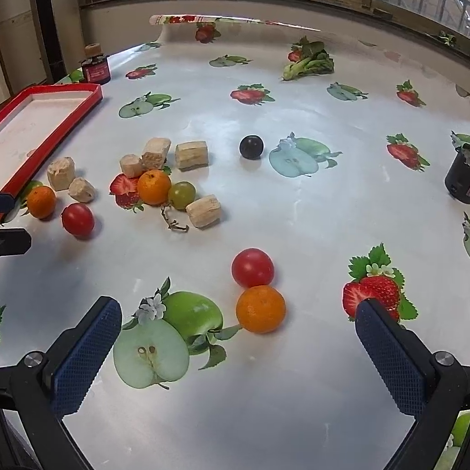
(1) With x increasing rightward, is the step dx from the image centre to the red-rimmed white tray at (40, 114) positive?
Solution: No
(2) If a hook dragged the red-rimmed white tray at (40, 114) horizontally until it lined up with the picture's centre, would it move left or right?
Solution: Right
